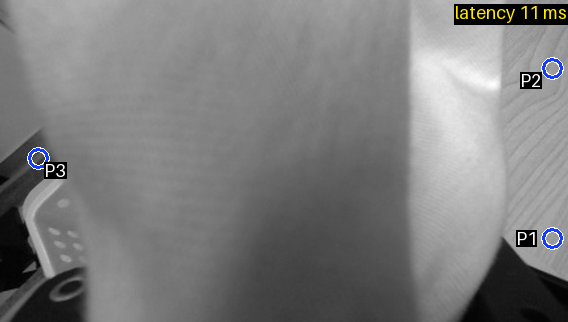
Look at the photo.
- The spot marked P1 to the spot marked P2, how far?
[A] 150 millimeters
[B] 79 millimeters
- A
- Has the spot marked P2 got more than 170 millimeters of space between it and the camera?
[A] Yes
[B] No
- A
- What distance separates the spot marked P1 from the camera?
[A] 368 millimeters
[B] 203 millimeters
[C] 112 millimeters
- B
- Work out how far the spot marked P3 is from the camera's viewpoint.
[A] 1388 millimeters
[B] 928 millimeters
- A
